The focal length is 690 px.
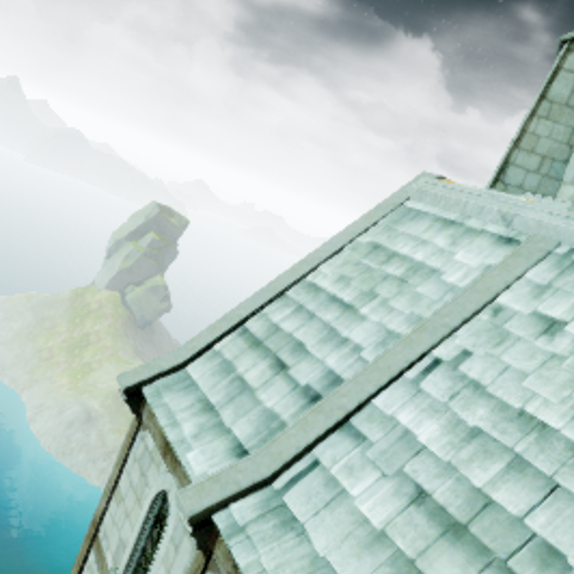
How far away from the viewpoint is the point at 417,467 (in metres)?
8.99

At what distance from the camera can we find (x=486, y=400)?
30.6 ft

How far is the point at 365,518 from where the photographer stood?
877 centimetres

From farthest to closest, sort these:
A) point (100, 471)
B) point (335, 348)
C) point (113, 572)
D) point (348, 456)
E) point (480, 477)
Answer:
point (100, 471) → point (113, 572) → point (335, 348) → point (348, 456) → point (480, 477)

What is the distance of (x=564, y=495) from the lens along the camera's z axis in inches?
309

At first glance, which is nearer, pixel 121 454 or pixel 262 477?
pixel 262 477

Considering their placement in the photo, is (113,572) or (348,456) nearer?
(348,456)

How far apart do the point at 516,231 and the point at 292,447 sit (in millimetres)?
5167

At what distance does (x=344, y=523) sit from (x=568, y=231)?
5578 millimetres

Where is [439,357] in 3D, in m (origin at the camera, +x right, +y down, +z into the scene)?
(2.11, 0.92, 10.31)

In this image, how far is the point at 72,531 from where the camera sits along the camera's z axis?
66.9 m

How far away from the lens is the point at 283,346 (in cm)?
1232

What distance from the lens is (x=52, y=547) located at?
6506 centimetres

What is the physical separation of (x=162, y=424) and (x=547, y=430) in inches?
237

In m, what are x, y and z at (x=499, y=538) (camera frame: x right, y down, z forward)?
(2.14, 2.51, 7.81)

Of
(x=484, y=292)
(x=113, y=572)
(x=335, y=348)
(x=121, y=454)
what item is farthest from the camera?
(x=121, y=454)

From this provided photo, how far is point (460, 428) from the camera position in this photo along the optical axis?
9160 mm

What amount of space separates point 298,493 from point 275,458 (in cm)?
68

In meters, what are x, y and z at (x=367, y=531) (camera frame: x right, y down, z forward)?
(0.88, 2.75, 8.61)

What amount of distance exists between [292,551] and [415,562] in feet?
4.98

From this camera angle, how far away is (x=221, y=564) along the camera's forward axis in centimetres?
944

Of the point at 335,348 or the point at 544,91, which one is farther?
the point at 544,91

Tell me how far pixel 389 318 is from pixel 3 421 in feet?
255
